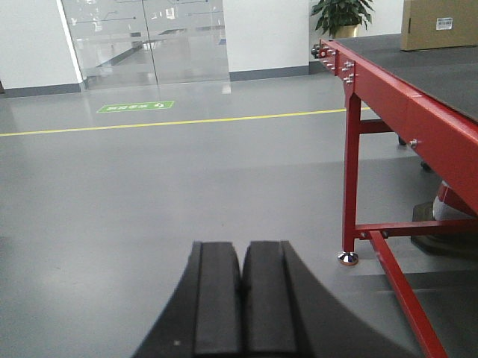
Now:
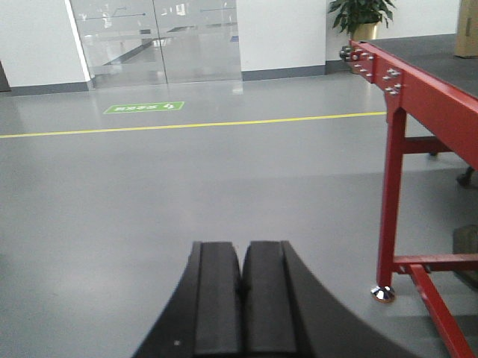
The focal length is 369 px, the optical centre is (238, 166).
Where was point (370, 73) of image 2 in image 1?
[334, 66]
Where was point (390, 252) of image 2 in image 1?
[352, 220]
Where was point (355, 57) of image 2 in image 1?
[323, 53]
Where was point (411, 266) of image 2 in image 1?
[371, 232]
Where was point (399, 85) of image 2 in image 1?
[352, 74]
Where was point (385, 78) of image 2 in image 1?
[344, 70]
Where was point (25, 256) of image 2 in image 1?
[28, 238]
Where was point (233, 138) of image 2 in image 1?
[220, 133]
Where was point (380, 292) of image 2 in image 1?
[345, 257]
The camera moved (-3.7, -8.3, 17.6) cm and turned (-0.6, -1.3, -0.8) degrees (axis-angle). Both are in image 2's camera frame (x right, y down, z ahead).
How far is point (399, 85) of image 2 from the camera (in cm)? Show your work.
Same point in image 1: (352, 74)
Lens distortion: small
Without the rotation = (352, 74) rotated by (0.6, 1.3, 0.8) degrees = (363, 71)
Shift in x = 363 - 399 = -36 px
Pixels from centre = 363 - 238 = 125 px
Depth = (focal length * move right - pixels from centre * move ahead) / shift = (369 * (-3.7) - 125 * 17.6) / (-36) = (-1365.3 - 2200) / (-36) = -3565.3 / (-36) = 99.0 cm
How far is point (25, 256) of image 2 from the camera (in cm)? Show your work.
Same point in image 1: (28, 238)
Lens distortion: small
Without the rotation = (28, 238) rotated by (0.6, 1.3, 0.8) degrees = (38, 230)
Shift in y = 230 - 256 = -26 px
Pixels from centre = 230 - 166 = 64 px
Depth = (focal length * move down - pixels from centre * move ahead) / shift = (369 * (-8.3) - 64 * 17.6) / (-26) = (-3062.7 - 1126.4) / (-26) = -4189.1 / (-26) = 161.1 cm
